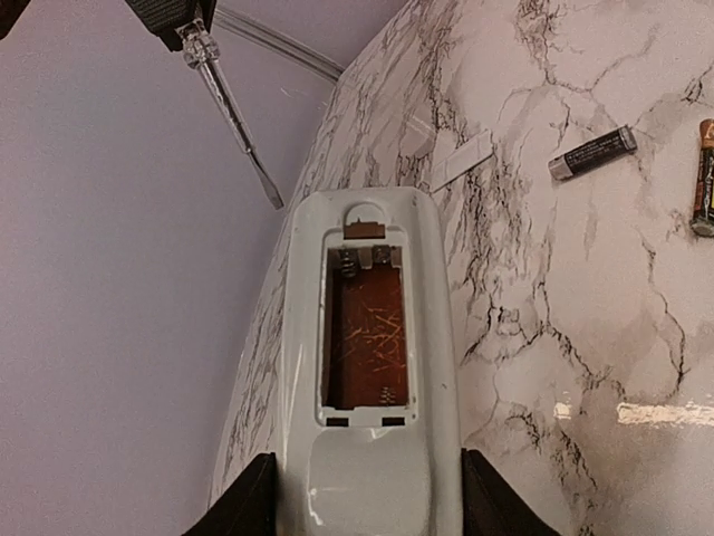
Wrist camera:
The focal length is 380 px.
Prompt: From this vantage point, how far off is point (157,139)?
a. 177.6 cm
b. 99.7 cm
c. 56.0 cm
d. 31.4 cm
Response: c

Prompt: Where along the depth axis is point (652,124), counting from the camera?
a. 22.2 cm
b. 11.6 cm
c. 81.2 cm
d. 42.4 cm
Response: b

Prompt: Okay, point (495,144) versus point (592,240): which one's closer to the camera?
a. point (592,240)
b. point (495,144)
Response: a

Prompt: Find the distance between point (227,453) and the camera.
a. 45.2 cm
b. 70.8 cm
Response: a

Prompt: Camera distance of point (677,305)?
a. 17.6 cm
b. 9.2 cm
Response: b

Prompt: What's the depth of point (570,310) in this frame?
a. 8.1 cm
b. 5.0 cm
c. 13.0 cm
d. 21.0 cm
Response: c

